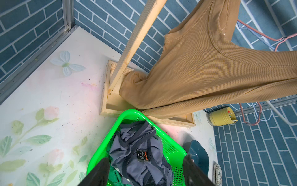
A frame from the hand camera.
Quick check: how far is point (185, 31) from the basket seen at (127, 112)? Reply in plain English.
I get 12.1 inches.
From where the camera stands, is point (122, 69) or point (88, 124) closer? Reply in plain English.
The closer one is point (122, 69).
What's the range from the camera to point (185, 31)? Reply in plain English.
Somewhere near 11.9 inches.
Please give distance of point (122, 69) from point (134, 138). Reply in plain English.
Just about 8.9 inches.
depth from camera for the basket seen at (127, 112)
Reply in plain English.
About 15.3 inches.
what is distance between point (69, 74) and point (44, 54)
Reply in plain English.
About 4.9 inches, straight-line.
